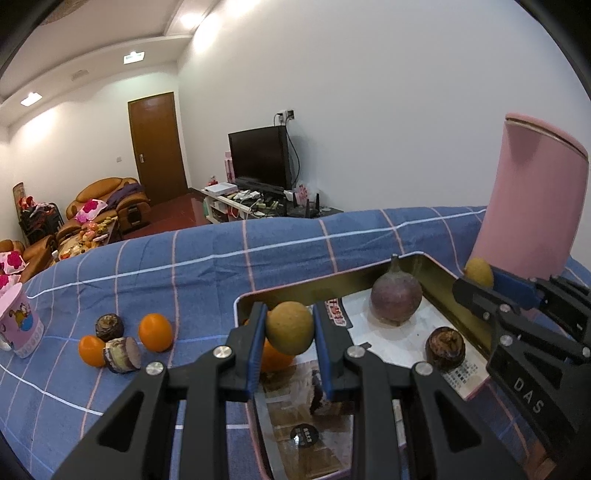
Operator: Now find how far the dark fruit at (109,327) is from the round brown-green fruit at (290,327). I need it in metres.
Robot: 0.220
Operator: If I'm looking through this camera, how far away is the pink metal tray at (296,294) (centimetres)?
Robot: 19.9
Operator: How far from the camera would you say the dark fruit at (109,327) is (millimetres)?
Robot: 182
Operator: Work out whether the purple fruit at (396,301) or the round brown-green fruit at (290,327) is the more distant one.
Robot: purple fruit
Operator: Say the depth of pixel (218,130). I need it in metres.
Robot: 2.292
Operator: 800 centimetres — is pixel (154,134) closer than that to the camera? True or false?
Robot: True.
